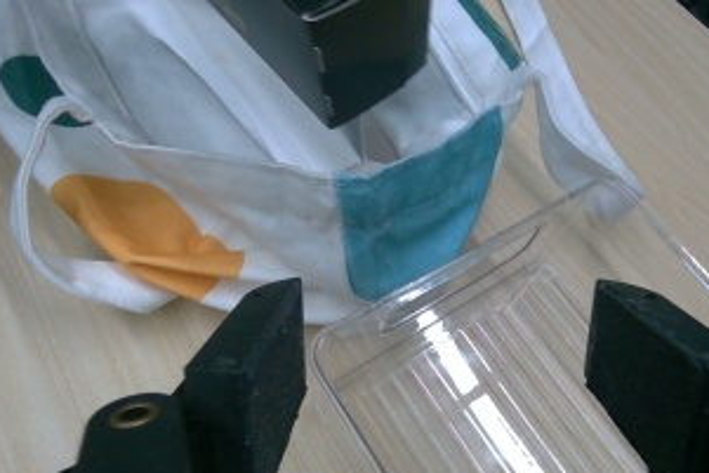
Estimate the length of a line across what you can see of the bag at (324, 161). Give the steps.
Physical span ≈ 30.3 cm
Opposite edges: (22, 161), (620, 161)
Span in the image = 620 − 22 = 598 px
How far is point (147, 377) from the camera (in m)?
0.233
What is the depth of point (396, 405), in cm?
24.4
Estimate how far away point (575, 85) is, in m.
0.350
